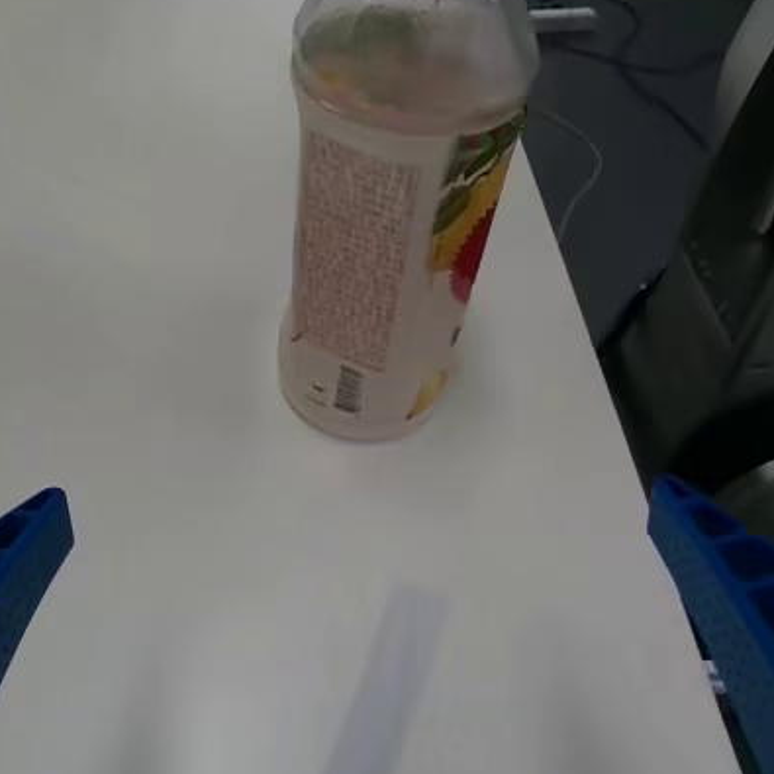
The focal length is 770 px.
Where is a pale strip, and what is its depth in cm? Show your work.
Pixel: (373, 725)
Endpoints: (345, 720), (404, 741)
Size in the image = √((404 - 345)² + (741 - 720)²) = 63 px
Actual size ≈ 1.8 cm
Depth = focal length · actual size / size in the image = 770 · 1.8 / 63 = 22.0 cm
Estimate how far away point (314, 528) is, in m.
0.266
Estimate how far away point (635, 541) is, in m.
0.276
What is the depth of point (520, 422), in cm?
30.7
